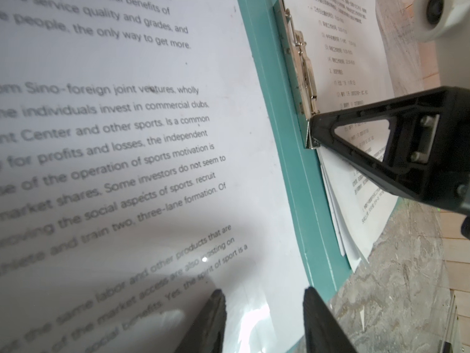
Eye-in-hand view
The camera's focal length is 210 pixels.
I need the distance between the fingertips and the printed sheet at column 99, row 149. (in mm) Leave out the unit.
86
How far off are the gripper fingertips from the open teal folder at column 301, row 187, in mm? Leave out the unit.
76
